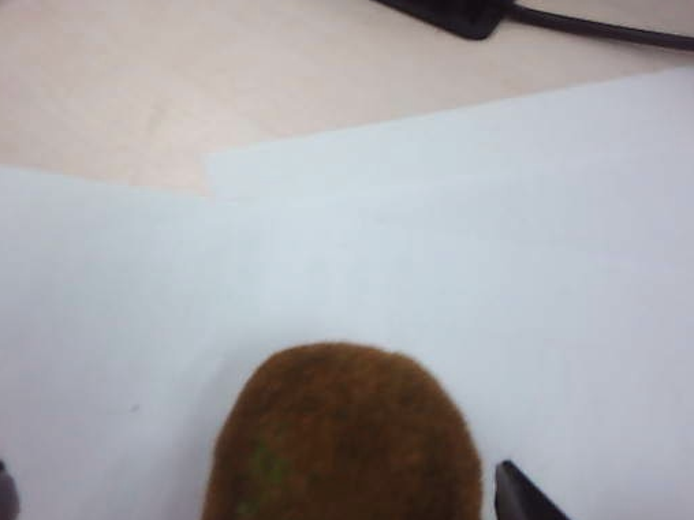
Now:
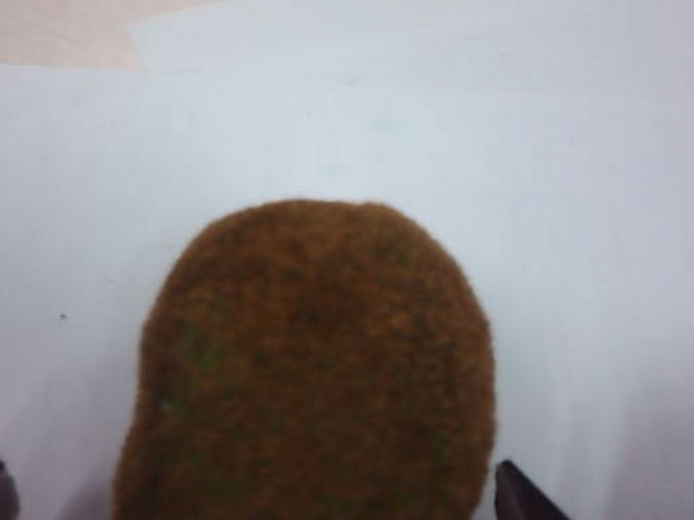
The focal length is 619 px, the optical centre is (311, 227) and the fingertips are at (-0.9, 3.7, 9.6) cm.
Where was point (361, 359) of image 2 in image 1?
[386, 487]
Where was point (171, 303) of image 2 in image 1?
[245, 424]
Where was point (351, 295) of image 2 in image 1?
[382, 434]
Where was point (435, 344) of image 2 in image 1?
[440, 479]
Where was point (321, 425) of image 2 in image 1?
out of view
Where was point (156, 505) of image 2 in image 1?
out of view
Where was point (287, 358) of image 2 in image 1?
[333, 480]
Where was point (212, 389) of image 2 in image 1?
[278, 499]
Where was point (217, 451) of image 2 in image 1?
out of view
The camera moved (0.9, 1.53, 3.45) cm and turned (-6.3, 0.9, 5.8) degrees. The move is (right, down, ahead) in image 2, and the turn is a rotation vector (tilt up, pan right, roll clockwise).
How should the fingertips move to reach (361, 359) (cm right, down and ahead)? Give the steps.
Same point in image 1: (386, 487)
Lens distortion: small
With the camera's turn undone = (386, 487) rotated by (6.3, -0.9, -5.8) degrees = (395, 402)
Disparity in y = 402 - 359 = 43 px
Pixels from centre = 402 - 227 = 175 px
Depth = (focal length · move down - pixels from centre · move ahead) / disparity = (619 · 1.53 - 175 · 3.45) / 43 = (947.07 - 603.75) / 43 = 343.32 / 43 = 8.0 cm
Right of the camera = (x - centre x) · depth / focal length = (361 - 311) · 8.0 / 619 = 0.6 cm
Down from the camera = (y - centre y) · depth / focal length = (359 - 227) · 8.0 / 619 = 1.7 cm
From the fingertips = (right, down, depth) - fingertips = (0.6, 1.7, 8.0) - (-0.9, 3.7, 9.6) = (1.5, -2.0, -1.6) cm
Between the fingers? no
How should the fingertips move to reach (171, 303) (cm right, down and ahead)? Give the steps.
Same point in image 1: (245, 424)
Lens distortion: small
With the camera's turn undone = (245, 424) rotated by (6.3, -0.9, -5.8) degrees = (254, 358)
Disparity in x = 254 - 171 = 83 px
Pixels from centre = 254 - 311 = -57 px
Depth = (focal length · move right - pixels from centre · move ahead) / disparity = (619 · 0.9 - (-57) · 3.45) / 83 = (557.1 - (-196.65)) / 83 = 753.75 / 83 = 9.1 cm
Right of the camera = (x - centre x) · depth / focal length = (171 - 311) · 9.1 / 619 = -2.1 cm
Down from the camera = (y - centre y) · depth / focal length = (303 - 227) · 9.1 / 619 = 1.1 cm
From the fingertips = (right, down, depth) - fingertips = (-2.1, 1.1, 9.1) - (-0.9, 3.7, 9.6) = (-1.2, -2.6, -0.5) cm
Between the fingers? no
